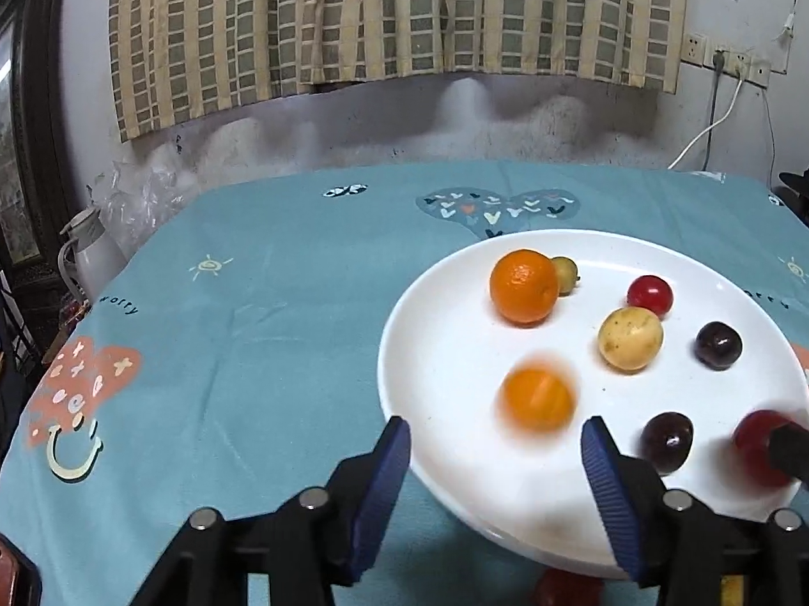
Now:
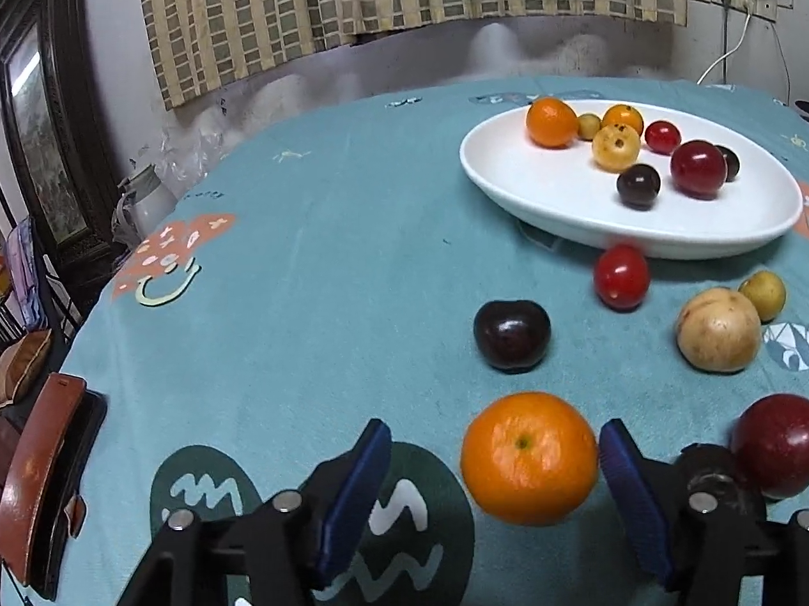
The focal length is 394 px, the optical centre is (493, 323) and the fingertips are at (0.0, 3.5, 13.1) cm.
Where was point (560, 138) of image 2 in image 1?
[530, 313]
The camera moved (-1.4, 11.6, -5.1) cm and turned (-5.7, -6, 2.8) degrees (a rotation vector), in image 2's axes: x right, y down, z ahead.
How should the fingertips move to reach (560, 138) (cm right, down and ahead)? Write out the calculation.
In image 1: (530, 313)
Lens distortion: too large to triangulate
Depth by eye ≈ 30.5 cm
Right of the camera ≈ 5.6 cm
Down from the camera ≈ -15.7 cm
From the fingertips = (right, down, depth) - fingertips = (5.6, -15.7, 30.5) - (0.0, 3.5, 13.1) = (5.6, -19.2, 17.4) cm
Between the fingers? no
